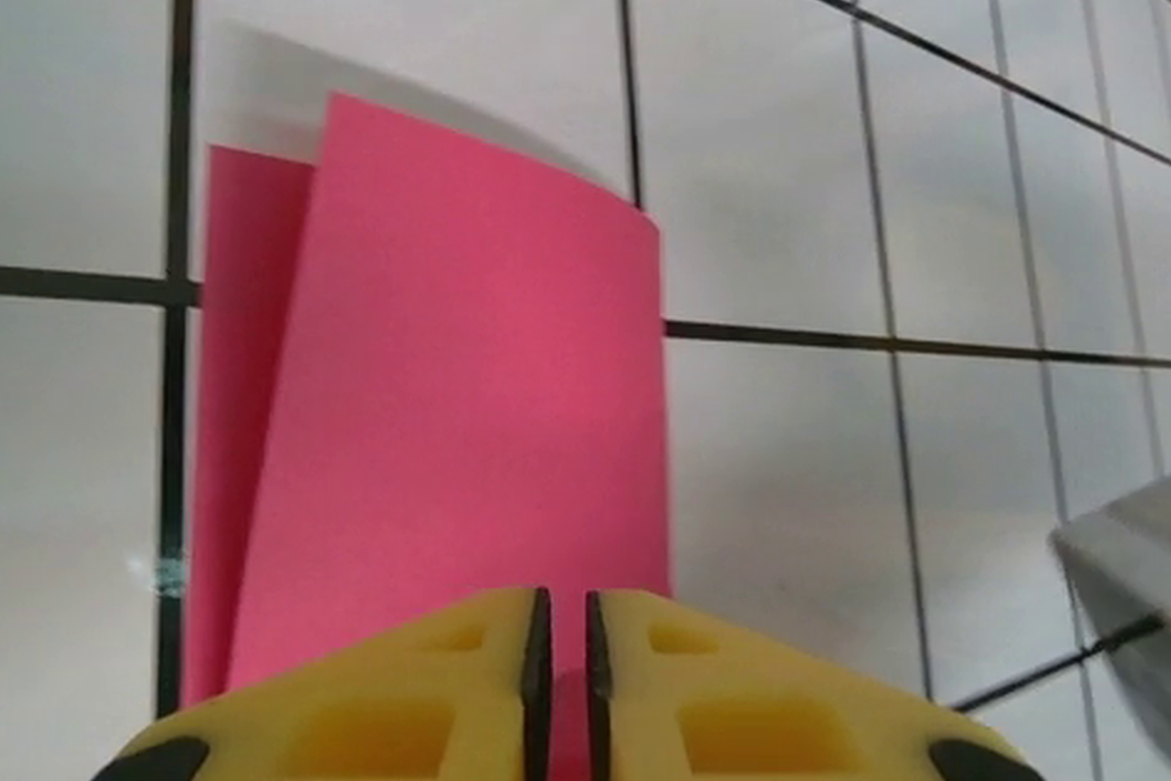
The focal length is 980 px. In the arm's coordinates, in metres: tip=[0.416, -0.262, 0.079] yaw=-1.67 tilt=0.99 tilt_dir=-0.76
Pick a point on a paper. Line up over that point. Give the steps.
Paper: pixel (463, 421)
Spot straight below the gripper: (253, 601)
Offset right in the picture ≈ 0.036 m
Offset up in the picture ≈ 0.029 m
Picture right, in the arm's axes = (cos(yaw), sin(yaw)) = (cos(-1.67), sin(-1.67)) = (-0.099, -0.995)
Picture up, in the arm's axes = (-sin(yaw), cos(yaw)) = (0.995, -0.099)
Move = offset right × picture right + offset up × picture up = 0.036 × (-0.099, -0.995) + 0.029 × (0.995, -0.099) = (0.025, -0.039) m
New position = tip + move = (0.416, -0.262) + (0.025, -0.039) = (0.441, -0.301) m
Length of the move = √(0.025² + (-0.039)²) = 0.046 m
Already lined up (within 0.02 m)? 0.046 ≥ 0.02, so no
